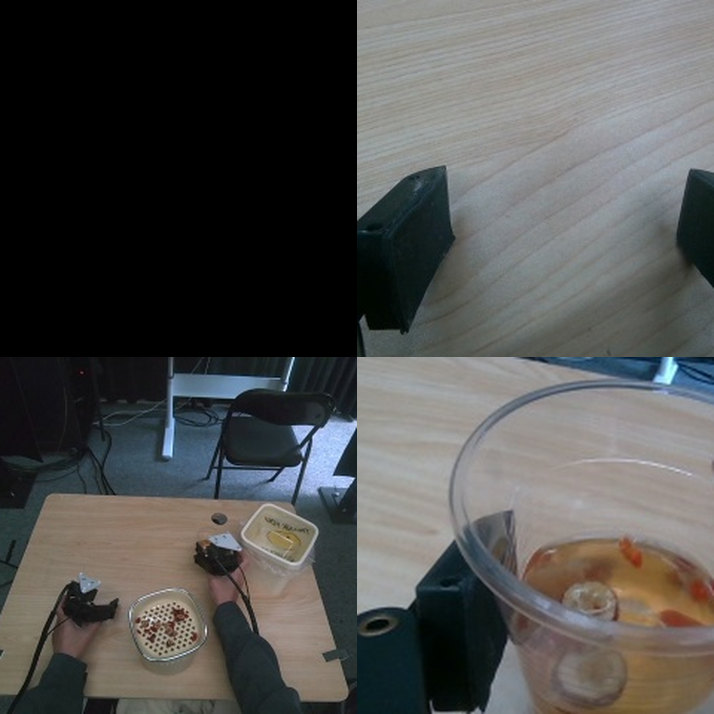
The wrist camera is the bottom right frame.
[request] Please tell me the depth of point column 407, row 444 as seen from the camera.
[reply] I'd say 24.9 cm.
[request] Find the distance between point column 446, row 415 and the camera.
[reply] Roughly 27.3 cm from the viewpoint.
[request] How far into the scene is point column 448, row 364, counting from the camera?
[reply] 32.6 cm from the camera.
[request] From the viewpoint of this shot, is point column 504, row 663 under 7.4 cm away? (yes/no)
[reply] No
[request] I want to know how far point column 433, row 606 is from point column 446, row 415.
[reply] Just about 22.2 cm.
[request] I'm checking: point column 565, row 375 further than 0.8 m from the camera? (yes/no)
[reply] No
